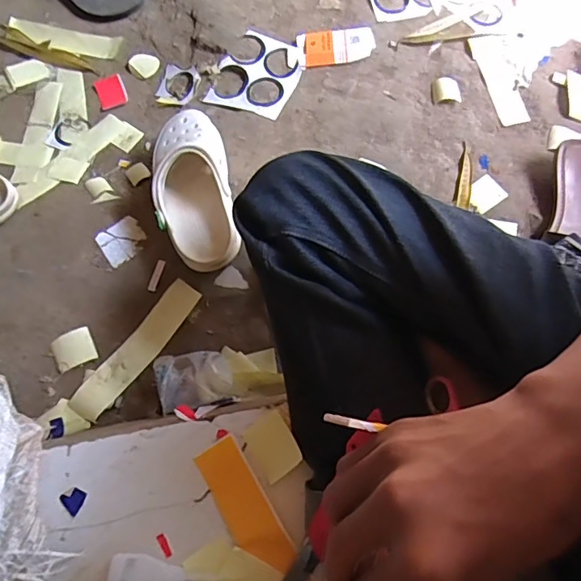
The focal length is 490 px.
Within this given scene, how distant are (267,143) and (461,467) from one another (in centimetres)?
59.5

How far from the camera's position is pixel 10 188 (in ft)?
2.39

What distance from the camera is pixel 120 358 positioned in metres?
0.64

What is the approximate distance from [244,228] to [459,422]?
0.27 m

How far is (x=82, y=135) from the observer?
79.9 cm

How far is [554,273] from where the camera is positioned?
15.49 inches

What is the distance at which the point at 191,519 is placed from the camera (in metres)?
0.47

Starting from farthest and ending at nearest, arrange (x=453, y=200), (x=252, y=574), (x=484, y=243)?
(x=453, y=200), (x=252, y=574), (x=484, y=243)

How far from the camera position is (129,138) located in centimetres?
78.9

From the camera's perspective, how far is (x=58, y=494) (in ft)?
1.58

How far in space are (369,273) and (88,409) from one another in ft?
1.31

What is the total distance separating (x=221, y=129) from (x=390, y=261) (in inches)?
16.81

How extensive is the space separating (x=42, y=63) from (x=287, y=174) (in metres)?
0.64

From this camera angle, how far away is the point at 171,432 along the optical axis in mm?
495

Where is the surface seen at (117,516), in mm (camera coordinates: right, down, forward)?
(-159, 209, 475)

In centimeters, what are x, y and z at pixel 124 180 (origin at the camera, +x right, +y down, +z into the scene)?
(-25.1, -16.7, 76.1)

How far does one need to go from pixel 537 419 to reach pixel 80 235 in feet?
2.11

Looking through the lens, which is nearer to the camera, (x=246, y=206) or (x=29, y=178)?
(x=246, y=206)

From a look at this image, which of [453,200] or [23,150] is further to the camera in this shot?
[23,150]

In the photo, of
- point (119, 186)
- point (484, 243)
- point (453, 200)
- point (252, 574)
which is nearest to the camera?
point (484, 243)

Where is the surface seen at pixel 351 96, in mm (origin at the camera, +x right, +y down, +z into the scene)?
(93, -294, 735)

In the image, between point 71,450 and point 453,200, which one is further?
point 453,200

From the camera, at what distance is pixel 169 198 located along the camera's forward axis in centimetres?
67.9
